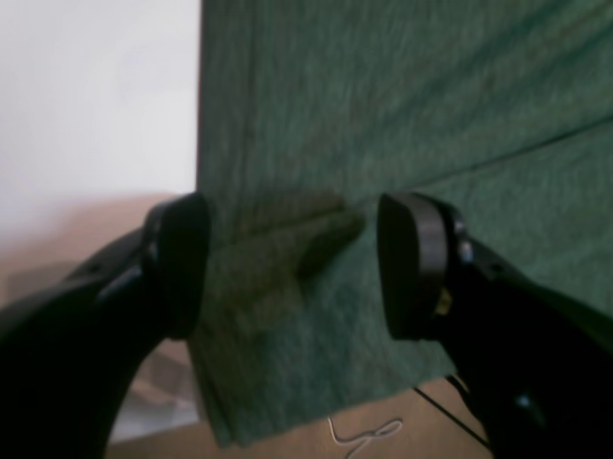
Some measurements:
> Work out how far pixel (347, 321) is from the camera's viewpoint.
About 14.0 centimetres.
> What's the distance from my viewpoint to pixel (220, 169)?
The camera is 11.9 centimetres from pixel (220, 169).
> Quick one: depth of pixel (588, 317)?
5.9 centimetres from the camera.
